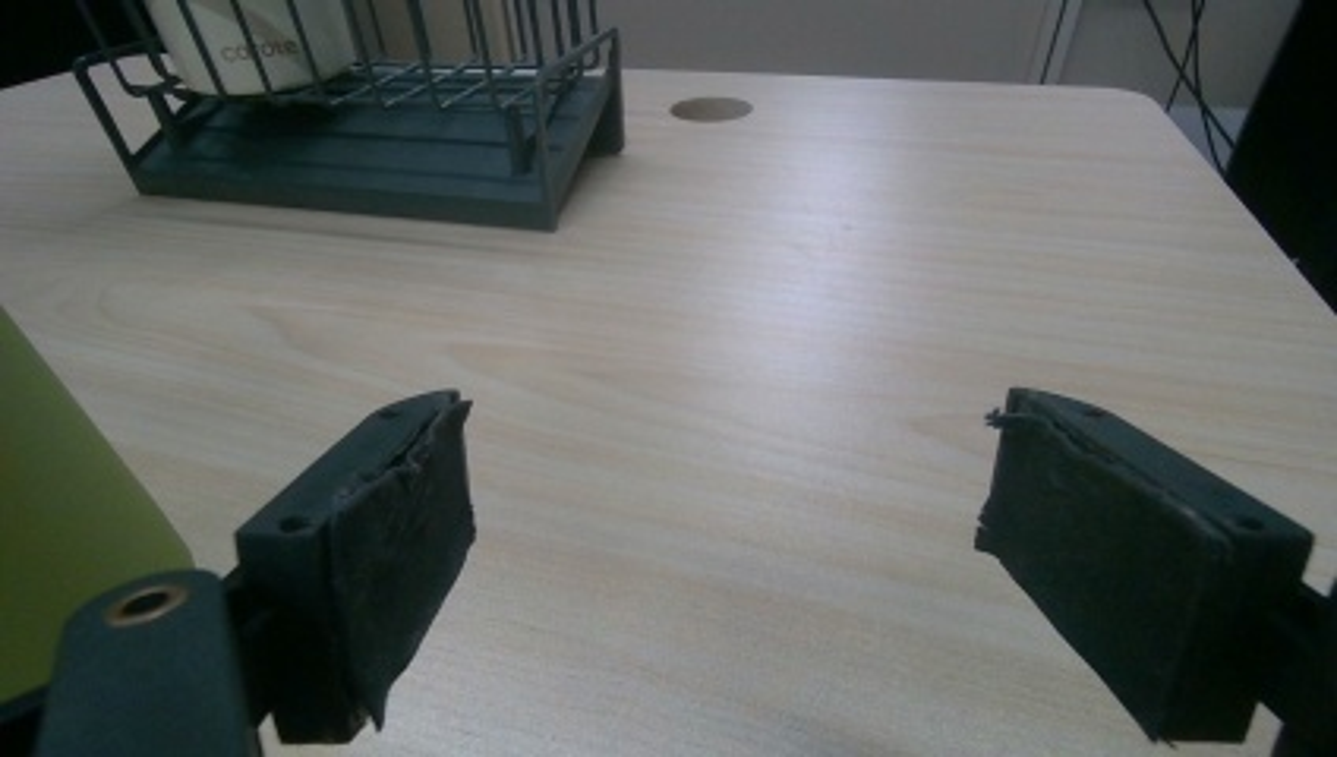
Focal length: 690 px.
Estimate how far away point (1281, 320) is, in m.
0.222
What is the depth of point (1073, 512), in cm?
7.9
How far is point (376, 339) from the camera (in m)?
0.230
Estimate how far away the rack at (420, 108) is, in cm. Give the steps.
Physical size ≈ 25.0 cm
Edges: (96, 115), (619, 115)
Size in pixels = 619 − 96 = 523 px
Depth = focal length × physical size / size in pixels = 690 × 25.0 / 523 = 33.0 cm
